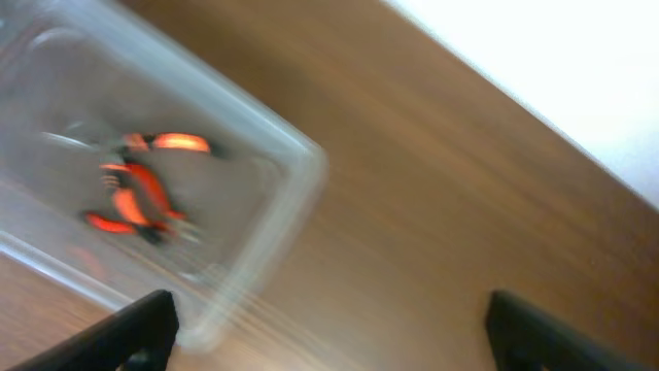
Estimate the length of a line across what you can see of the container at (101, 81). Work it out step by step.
Real size ≈ 25.9 cm
Opposite edges: (61, 282), (183, 50)
Apparent size = sqrt((183 - 61)^2 + (282 - 50)^2) = 262 px
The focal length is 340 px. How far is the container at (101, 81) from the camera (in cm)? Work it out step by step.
Distance from the camera = focal length * real size / apparent size = 340 * 25.9 / 262 = 33.6 cm
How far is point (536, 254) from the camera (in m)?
0.437
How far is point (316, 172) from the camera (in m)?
0.378
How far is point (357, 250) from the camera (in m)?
0.382
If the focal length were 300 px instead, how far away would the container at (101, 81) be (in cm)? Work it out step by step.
Distance from the camera = focal length * real size / apparent size = 300 * 25.9 / 262 = 29.7 cm
